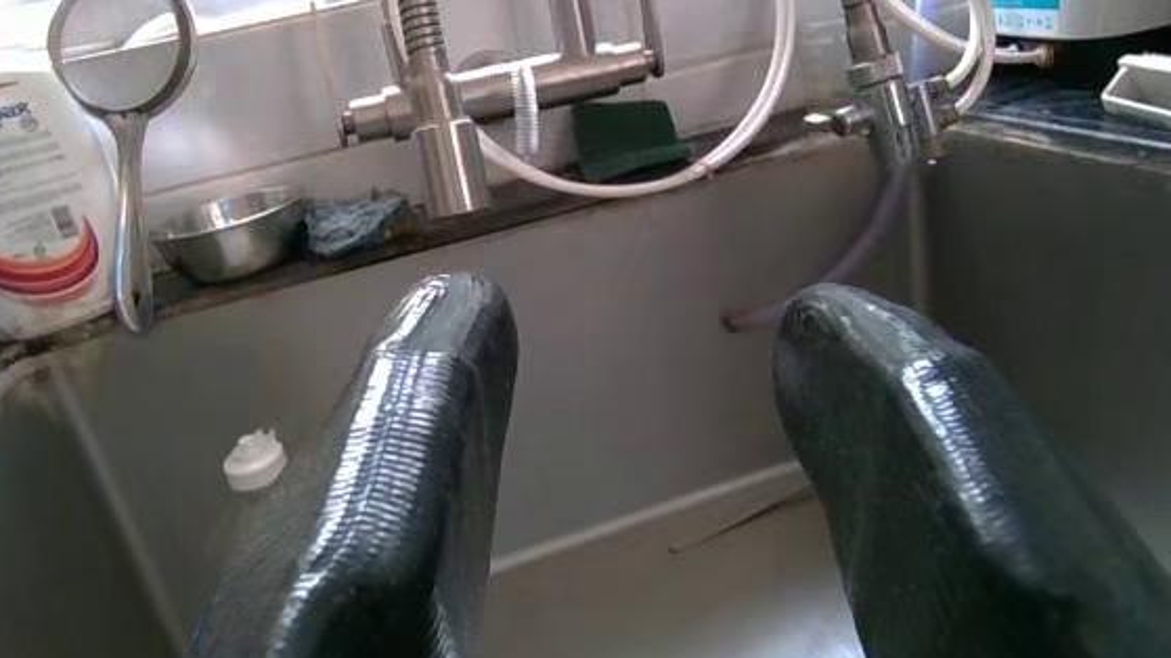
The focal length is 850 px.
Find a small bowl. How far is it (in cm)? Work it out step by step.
Position in the image: (237, 235)
Opposite edges: (165, 255), (303, 220)
Span in the image = sqrt((303 - 165)**2 + (255 - 220)**2) = 142 px
Actual span ~ 7.5 cm
Depth = focal length * actual span / span in the image = 850 * 7.5 / 142 = 44.9 cm
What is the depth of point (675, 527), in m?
0.570
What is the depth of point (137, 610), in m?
0.466
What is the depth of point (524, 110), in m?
0.442
